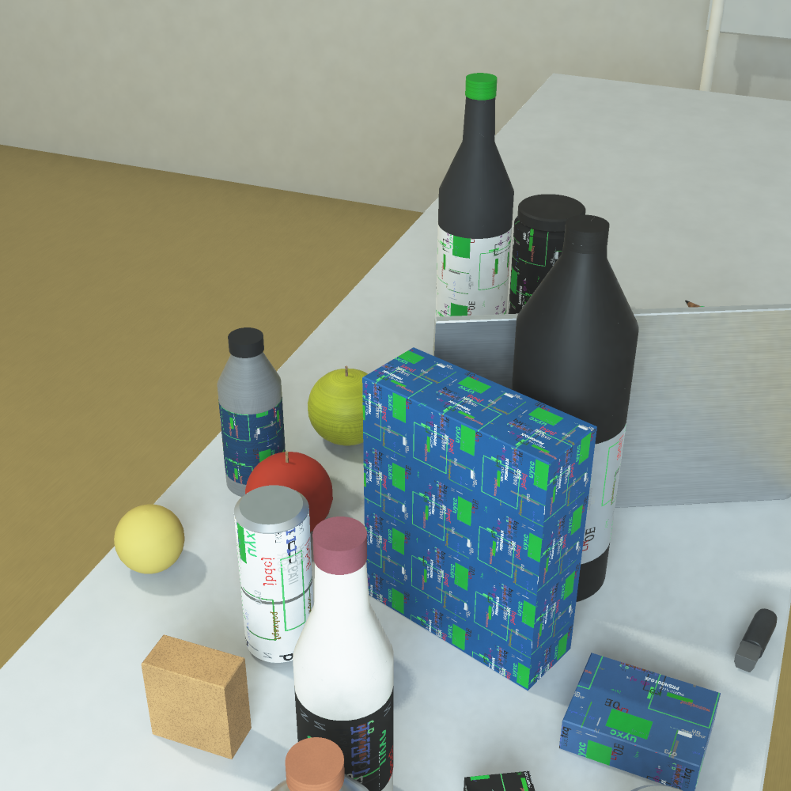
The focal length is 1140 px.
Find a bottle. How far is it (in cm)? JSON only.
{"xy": [248, 408], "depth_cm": 97.9}
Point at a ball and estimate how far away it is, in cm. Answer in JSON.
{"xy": [149, 539], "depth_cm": 91.2}
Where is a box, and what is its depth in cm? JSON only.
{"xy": [197, 696], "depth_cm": 76.2}
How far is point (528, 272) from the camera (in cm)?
124.3
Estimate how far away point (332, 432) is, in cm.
106.8
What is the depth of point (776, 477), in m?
1.01
